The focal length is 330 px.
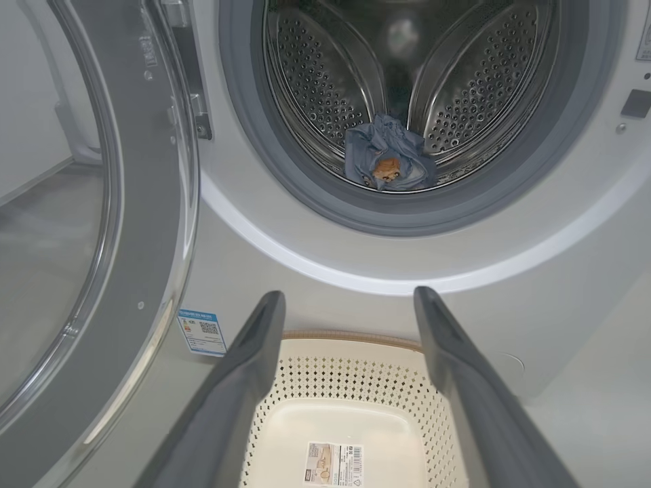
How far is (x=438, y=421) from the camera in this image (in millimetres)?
413

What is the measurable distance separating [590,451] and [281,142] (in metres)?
0.600

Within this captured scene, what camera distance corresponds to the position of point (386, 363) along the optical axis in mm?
451

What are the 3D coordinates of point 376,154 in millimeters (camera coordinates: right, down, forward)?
(69, -119, 437)

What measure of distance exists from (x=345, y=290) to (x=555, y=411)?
0.407 meters

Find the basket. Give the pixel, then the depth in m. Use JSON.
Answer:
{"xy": [348, 379], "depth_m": 0.474}

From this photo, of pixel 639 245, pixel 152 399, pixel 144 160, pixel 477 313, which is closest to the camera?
pixel 144 160

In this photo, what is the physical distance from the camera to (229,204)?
1.215 ft

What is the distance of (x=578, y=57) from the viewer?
240mm

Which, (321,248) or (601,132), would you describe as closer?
(601,132)

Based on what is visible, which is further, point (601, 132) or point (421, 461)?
point (421, 461)

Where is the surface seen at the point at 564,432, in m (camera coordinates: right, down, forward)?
(0.360, 0.284, 0.474)

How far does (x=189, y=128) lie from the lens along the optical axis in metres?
0.286

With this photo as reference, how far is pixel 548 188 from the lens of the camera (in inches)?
12.00

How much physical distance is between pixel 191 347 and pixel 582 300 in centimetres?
54.3

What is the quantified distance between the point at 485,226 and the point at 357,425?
0.332 meters

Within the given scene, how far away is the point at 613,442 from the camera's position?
0.461 m

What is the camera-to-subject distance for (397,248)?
14.76 inches
